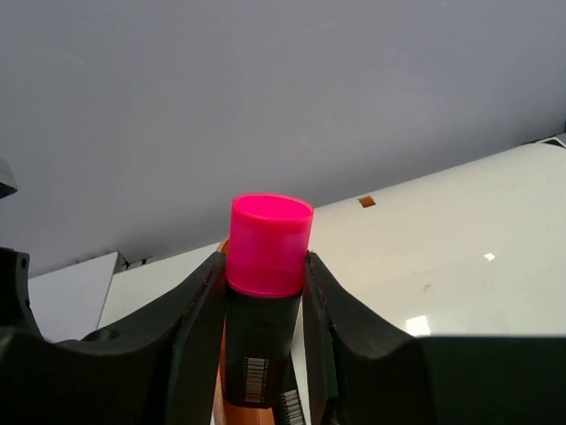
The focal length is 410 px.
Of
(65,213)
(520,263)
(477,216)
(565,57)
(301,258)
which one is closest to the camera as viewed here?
(301,258)

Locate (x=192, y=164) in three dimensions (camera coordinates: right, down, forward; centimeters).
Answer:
(-13.2, -7.0, 59.0)

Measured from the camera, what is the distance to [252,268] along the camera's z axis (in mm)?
127

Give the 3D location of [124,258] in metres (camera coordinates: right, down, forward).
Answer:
(-0.273, 0.079, 0.690)

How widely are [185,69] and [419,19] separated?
29.5 centimetres

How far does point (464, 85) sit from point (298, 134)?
23.8 cm

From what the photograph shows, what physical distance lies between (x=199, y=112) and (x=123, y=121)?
0.334 feet

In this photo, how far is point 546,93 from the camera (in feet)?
1.891

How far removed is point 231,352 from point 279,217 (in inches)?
2.11

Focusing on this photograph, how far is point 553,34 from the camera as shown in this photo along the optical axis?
1.716 feet

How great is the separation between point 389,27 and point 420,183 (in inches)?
13.69

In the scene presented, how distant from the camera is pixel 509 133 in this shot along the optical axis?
2.007ft

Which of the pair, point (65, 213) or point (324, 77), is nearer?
point (324, 77)

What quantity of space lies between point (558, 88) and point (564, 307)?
1.820 feet

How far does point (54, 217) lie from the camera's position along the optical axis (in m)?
0.624

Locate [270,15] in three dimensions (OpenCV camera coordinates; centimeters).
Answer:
(-1.5, -23.0, 47.4)

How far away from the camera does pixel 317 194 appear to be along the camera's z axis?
2.120 feet

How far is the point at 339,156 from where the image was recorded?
1.990ft

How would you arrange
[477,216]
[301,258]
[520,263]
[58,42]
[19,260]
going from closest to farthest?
[301,258]
[520,263]
[477,216]
[19,260]
[58,42]

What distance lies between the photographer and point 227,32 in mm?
481

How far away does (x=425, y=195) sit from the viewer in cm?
21.0

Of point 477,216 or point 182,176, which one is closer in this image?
point 477,216

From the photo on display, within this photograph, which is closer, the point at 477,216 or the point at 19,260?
the point at 477,216
